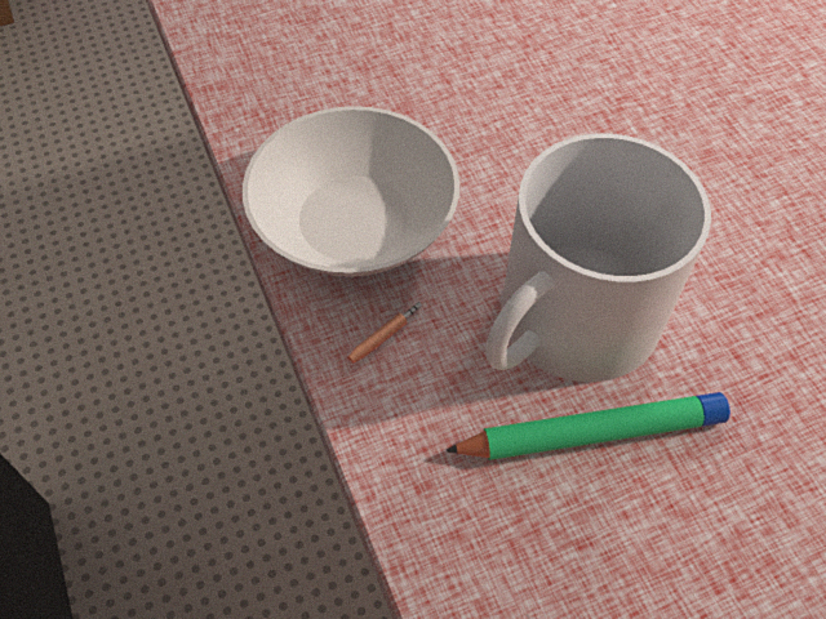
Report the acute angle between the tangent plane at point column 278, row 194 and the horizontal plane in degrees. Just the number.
46

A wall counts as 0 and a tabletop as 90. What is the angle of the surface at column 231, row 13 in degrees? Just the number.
90

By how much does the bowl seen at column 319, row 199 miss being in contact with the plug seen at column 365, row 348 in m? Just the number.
0.023

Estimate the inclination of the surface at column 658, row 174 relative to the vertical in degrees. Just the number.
0

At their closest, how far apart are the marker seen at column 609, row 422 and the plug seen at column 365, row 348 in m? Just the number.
0.070

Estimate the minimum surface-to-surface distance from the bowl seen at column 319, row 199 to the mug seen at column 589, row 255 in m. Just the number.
0.038

